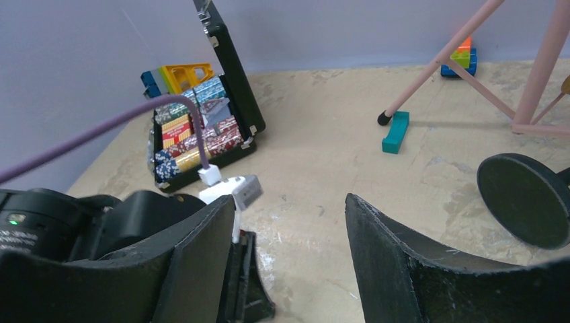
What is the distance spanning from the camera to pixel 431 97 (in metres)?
0.528

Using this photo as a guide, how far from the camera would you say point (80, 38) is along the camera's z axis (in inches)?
28.85

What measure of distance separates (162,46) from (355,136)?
68.5 cm

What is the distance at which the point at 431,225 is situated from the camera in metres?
0.384

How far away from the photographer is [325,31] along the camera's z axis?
2.139ft

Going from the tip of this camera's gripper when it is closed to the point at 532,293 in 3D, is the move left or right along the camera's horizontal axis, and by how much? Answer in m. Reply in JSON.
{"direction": "right", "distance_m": 0.035}

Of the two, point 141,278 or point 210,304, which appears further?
point 210,304

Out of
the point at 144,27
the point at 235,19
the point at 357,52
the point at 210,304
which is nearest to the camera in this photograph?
the point at 210,304

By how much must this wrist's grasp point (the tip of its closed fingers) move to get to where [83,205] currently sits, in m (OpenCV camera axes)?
(-0.159, 0.005, 0.076)

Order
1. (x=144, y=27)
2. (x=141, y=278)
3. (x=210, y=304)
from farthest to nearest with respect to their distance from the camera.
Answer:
(x=144, y=27) → (x=210, y=304) → (x=141, y=278)

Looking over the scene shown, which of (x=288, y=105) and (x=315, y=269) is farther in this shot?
(x=288, y=105)

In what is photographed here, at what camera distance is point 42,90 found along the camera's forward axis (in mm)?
674

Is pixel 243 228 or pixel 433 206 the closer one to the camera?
pixel 433 206

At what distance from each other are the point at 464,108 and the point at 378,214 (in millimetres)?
473

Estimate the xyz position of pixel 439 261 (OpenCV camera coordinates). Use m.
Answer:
(0.035, 0.022, 0.067)

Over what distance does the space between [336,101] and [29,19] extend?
2.302 feet

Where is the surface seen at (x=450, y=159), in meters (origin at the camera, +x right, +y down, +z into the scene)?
(0.242, -0.009, 0.437)

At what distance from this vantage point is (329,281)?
1.244 ft

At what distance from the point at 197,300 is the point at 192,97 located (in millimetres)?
669

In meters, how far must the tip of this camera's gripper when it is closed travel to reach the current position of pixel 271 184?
0.367

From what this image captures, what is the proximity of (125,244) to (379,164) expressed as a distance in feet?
1.275

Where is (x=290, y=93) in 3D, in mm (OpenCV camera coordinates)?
(-1, -164, 667)

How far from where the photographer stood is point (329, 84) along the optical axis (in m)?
0.645

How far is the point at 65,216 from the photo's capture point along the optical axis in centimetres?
20.3

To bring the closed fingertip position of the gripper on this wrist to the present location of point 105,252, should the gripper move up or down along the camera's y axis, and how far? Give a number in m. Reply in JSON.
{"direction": "down", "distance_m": 0.028}

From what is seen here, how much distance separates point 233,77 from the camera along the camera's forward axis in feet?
1.503

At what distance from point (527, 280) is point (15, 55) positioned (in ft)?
2.942
